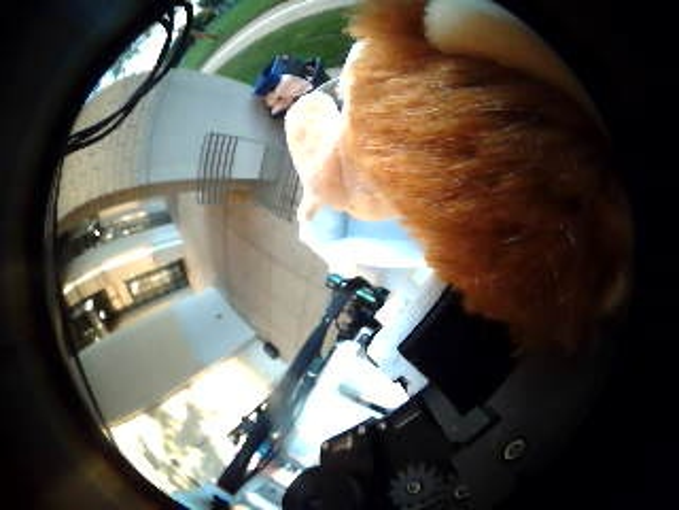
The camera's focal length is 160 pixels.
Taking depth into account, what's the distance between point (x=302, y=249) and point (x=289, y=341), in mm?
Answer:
Around 1549 mm, point to point.
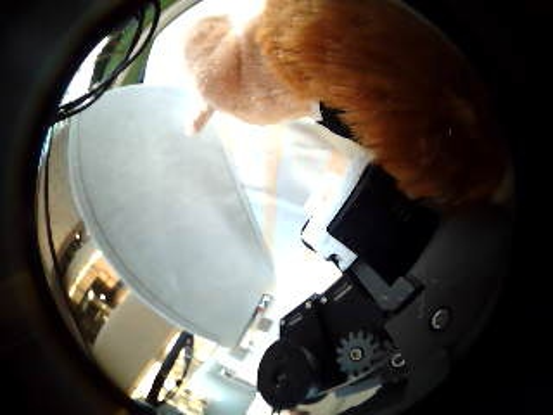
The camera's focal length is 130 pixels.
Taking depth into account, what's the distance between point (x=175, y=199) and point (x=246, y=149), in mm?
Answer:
Around 91 mm, point to point.
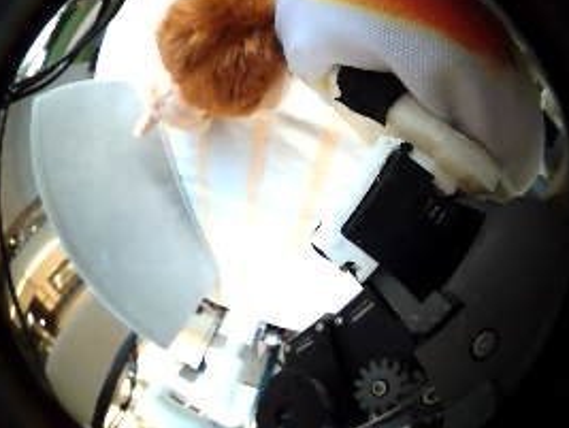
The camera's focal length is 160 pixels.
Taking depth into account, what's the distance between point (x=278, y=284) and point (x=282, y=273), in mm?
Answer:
Around 30 mm, point to point.
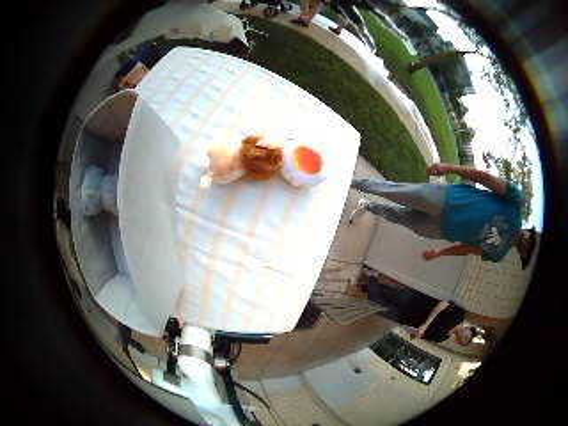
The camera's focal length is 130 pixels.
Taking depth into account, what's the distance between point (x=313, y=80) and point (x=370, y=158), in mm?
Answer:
Around 1094 mm, point to point.
